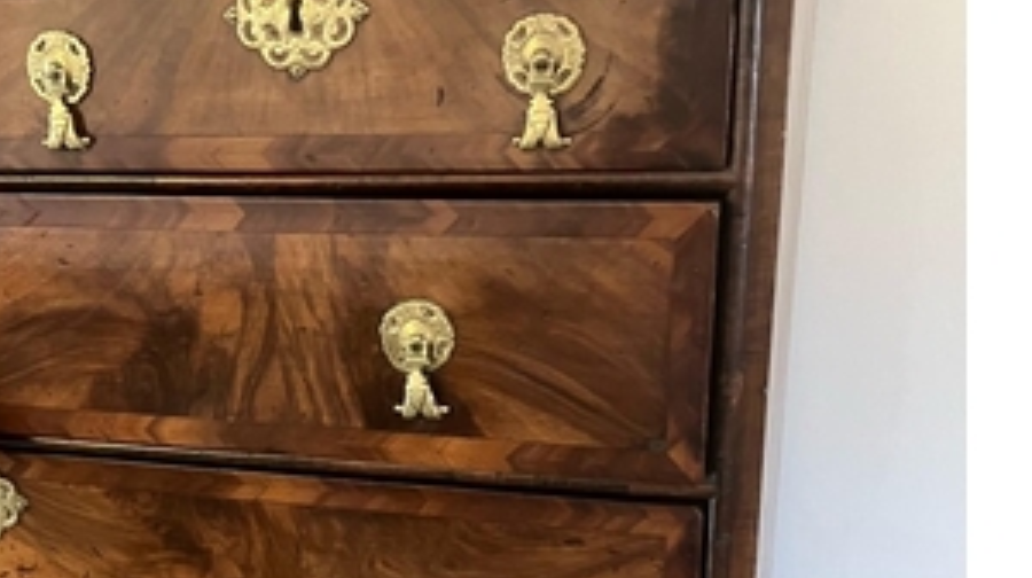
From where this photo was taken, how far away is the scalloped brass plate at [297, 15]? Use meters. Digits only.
1.147
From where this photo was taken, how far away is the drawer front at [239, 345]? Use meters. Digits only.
1.214
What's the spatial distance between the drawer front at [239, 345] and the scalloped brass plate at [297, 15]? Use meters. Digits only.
0.197
